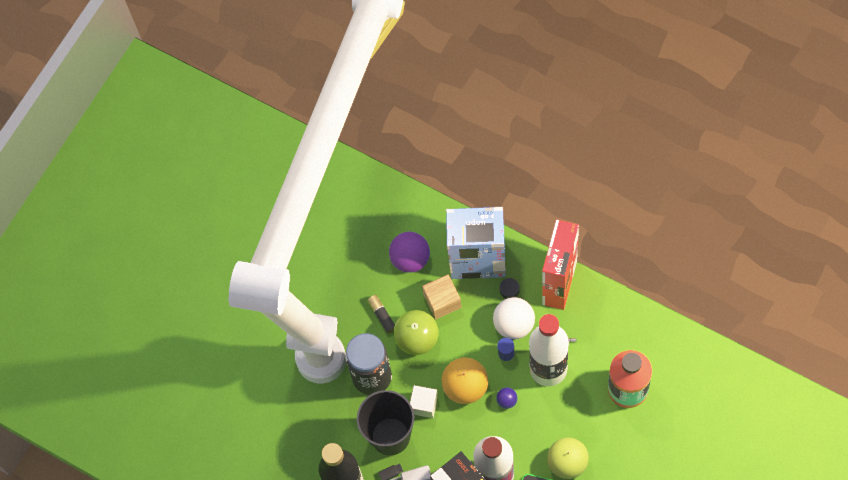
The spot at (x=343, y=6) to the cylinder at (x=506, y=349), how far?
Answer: 1.26 m.
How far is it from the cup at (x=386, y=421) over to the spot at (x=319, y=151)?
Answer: 0.60 m.
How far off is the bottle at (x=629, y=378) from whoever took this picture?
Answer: 3.02 m.
